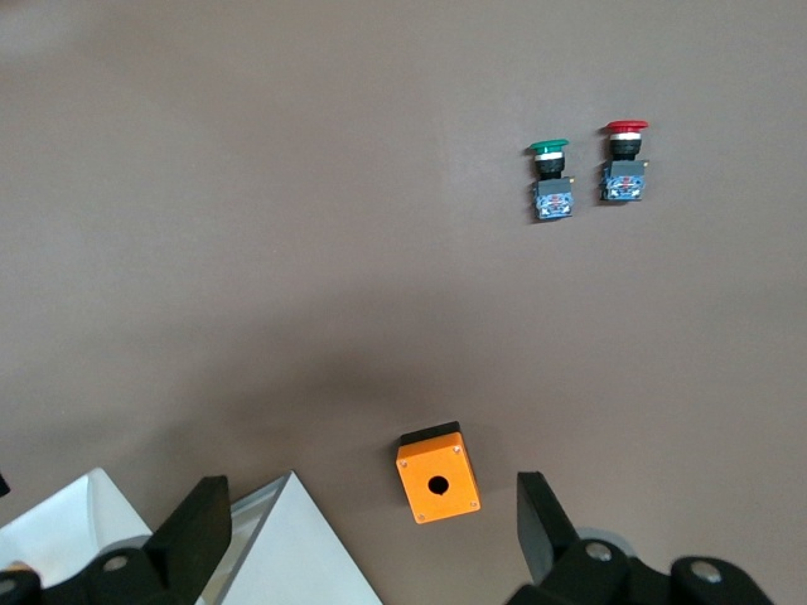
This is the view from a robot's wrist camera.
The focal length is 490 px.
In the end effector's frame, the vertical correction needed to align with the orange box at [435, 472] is 6.2 in down.
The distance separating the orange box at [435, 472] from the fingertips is 14.7 in.
